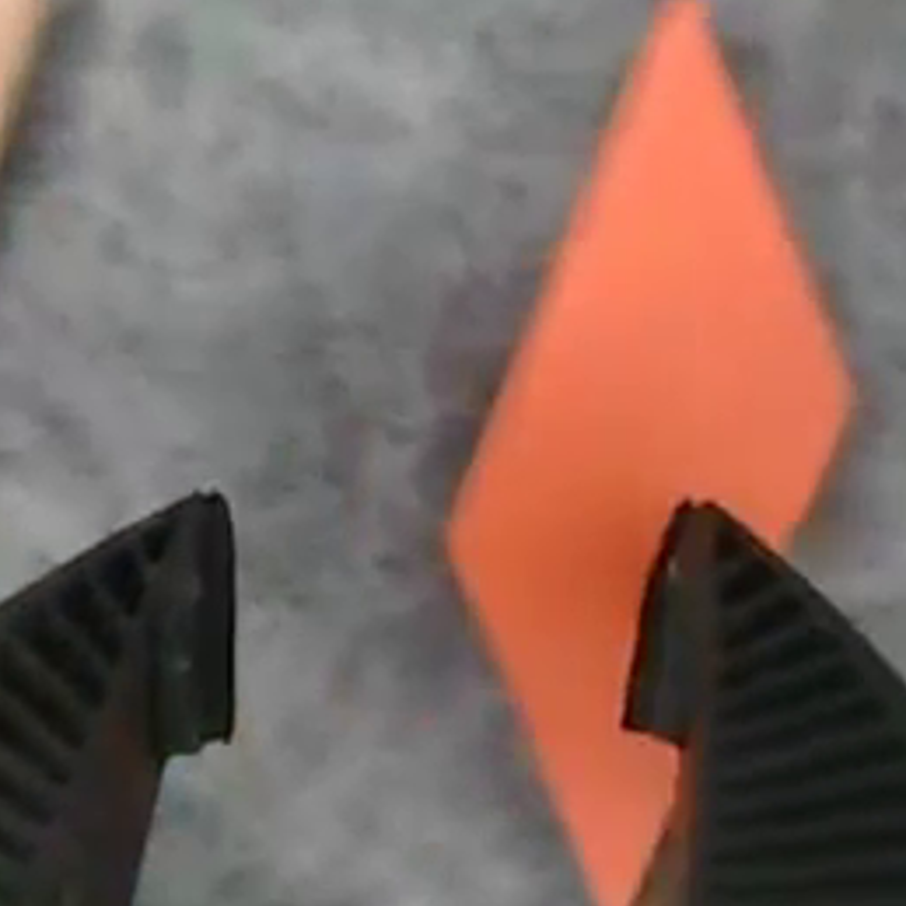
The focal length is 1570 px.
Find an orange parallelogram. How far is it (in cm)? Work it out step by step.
Pixel: (655, 334)
Edge pixels: (495, 395), (799, 519)
Span in pixels = √((799 - 495)² + (519 - 395)²) = 328 px
Real span ≈ 2.8 cm
Depth = focal length × real span / span in pixels = 1570 × 2.8 / 328 = 13.4 cm
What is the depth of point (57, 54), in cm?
13.0
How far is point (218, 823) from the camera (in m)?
0.137
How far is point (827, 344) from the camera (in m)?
0.134
